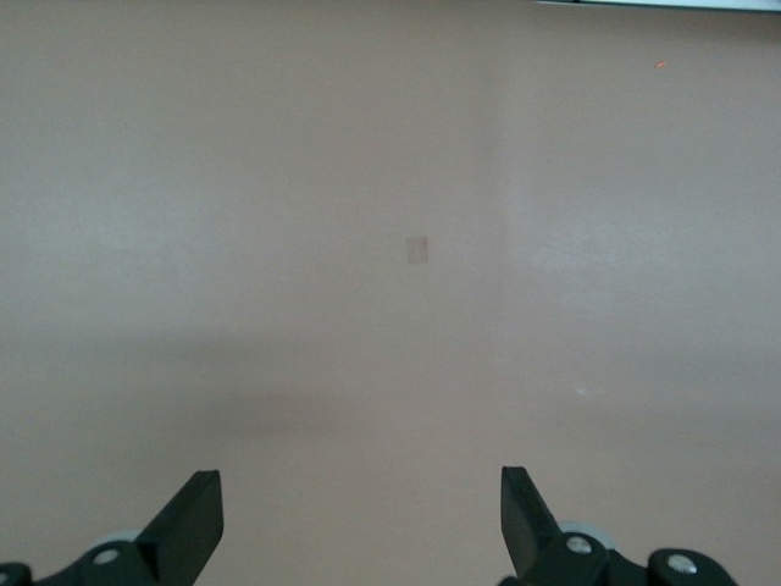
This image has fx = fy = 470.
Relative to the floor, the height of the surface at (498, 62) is 0 mm.
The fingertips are 368 mm off the floor.
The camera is 529 mm above the floor.
